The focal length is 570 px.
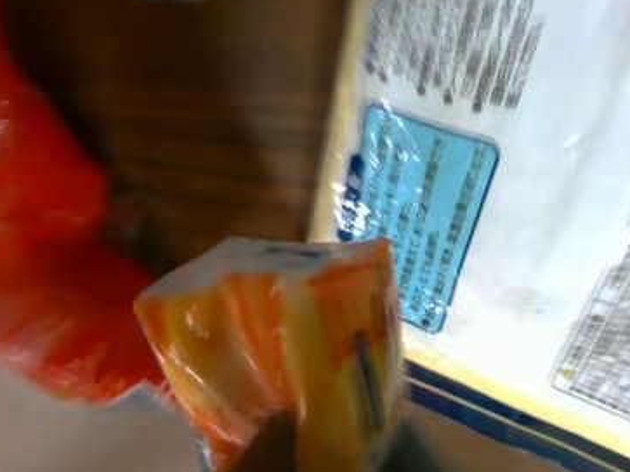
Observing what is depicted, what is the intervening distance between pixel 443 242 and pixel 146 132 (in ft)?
0.351

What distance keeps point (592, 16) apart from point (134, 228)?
6.49 inches

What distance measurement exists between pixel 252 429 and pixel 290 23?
0.353ft

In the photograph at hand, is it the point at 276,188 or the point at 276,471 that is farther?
the point at 276,188

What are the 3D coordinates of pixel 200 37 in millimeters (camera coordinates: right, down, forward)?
(-33, -58, 166)

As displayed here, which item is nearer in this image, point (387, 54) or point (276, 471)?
point (276, 471)

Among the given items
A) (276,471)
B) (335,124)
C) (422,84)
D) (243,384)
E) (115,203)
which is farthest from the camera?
(115,203)

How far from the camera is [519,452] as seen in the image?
0.620 feet

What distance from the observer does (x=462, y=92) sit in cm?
12.0

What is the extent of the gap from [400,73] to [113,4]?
0.329ft

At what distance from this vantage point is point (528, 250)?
13.0 cm

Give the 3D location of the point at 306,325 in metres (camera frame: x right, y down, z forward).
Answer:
(-0.001, 0.014, 0.087)

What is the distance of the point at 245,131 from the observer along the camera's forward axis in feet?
0.573

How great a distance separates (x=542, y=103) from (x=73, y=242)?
0.147 meters

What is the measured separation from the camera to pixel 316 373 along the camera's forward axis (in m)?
0.085

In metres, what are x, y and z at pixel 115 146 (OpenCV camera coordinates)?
(-0.069, -0.031, 0.197)

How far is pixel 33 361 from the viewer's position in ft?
0.566

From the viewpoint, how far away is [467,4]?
11.1cm

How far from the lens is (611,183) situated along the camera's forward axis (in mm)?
115

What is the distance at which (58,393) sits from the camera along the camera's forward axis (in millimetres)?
179

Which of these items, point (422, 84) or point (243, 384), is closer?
point (243, 384)

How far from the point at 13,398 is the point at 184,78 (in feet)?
0.712

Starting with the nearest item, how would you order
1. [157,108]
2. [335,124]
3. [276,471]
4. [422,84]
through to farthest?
[276,471] → [422,84] → [335,124] → [157,108]
